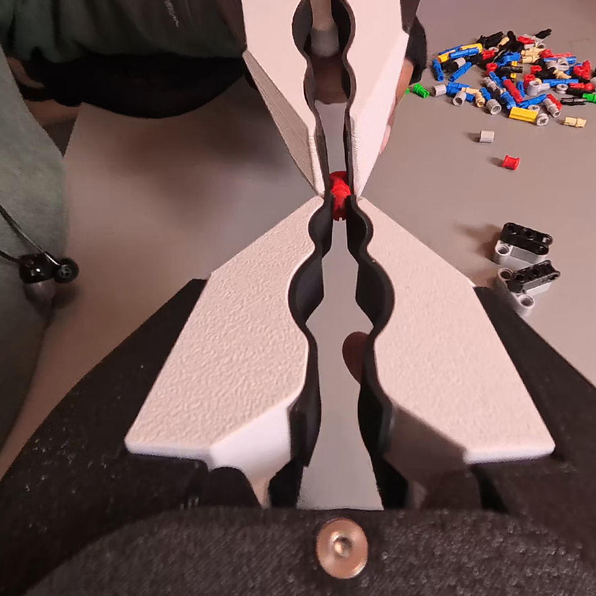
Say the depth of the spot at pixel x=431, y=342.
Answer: 80mm
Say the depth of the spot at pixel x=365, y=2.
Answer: 153mm
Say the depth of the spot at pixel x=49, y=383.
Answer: 219mm
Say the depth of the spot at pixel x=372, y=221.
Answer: 114mm
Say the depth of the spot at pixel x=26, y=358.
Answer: 222mm
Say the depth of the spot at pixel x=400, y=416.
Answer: 71mm
